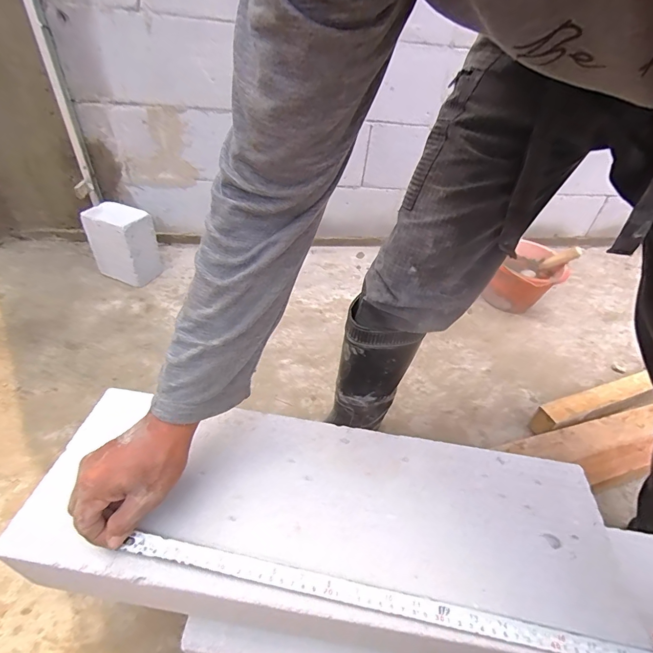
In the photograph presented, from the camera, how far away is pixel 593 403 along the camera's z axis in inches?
33.90

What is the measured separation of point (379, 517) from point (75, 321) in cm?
99.5

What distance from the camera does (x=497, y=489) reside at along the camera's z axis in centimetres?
43.6

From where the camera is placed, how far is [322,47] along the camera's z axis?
0.654 feet

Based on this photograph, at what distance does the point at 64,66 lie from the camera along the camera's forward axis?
38.74 inches

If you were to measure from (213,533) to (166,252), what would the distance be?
1110 millimetres

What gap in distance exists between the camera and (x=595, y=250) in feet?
5.332

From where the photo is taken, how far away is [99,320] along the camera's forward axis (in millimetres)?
1045

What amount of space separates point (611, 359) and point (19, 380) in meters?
1.531

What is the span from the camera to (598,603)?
1.172 ft

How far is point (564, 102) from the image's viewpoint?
1.234 feet

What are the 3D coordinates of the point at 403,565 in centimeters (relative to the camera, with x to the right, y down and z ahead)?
(7.4, 22.9, 36.7)

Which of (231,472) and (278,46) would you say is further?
(231,472)

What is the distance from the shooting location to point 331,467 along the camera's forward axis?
437 mm

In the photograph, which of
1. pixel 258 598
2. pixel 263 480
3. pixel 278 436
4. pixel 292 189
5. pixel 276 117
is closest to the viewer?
pixel 276 117

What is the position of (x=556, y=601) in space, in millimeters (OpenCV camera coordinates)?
(215, 257, 357)

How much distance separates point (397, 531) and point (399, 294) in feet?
0.892

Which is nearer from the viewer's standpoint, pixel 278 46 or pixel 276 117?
pixel 278 46

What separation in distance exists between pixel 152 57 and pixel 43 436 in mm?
980

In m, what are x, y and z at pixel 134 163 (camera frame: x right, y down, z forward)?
(-0.584, -0.497, 1.165)

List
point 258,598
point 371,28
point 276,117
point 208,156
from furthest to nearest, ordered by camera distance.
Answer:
1. point 208,156
2. point 258,598
3. point 276,117
4. point 371,28

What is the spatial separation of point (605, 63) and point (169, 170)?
1.219 m
